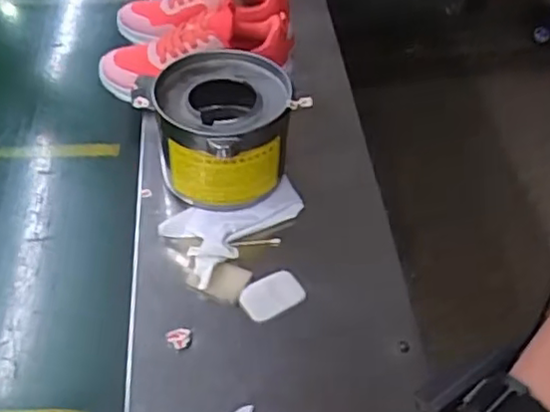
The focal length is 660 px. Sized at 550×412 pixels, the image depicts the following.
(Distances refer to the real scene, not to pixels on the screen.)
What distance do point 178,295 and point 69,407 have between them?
143mm

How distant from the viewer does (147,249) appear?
0.673m

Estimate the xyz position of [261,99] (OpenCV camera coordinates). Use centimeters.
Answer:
(-1.6, -11.5, 71.4)

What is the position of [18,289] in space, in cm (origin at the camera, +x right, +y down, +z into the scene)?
(-26.5, 8.6, 66.2)

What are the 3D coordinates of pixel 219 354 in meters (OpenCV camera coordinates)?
(-0.051, 0.136, 0.599)

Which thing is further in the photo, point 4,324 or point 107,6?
point 107,6

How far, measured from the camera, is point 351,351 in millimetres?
611

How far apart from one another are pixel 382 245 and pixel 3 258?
15.93 inches

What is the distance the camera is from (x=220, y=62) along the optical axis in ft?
2.359

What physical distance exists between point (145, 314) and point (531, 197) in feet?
4.429

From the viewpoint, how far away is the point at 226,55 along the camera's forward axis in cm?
72.4

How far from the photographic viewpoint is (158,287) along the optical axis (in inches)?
25.10

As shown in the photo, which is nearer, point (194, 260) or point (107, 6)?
point (194, 260)

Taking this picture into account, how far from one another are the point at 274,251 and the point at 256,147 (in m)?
0.107

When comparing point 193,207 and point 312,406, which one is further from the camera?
point 193,207

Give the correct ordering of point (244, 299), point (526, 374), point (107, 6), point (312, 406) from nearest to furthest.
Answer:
1. point (526, 374)
2. point (312, 406)
3. point (244, 299)
4. point (107, 6)

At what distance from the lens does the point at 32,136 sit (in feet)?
2.610

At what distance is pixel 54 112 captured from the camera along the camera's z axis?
1334 millimetres

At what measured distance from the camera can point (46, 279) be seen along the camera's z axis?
26.65 inches

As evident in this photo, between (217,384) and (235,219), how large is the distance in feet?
0.580

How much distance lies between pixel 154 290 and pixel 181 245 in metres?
0.059

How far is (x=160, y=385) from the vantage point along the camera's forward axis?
22.43 inches

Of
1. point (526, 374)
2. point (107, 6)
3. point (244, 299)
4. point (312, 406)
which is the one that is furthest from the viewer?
point (107, 6)
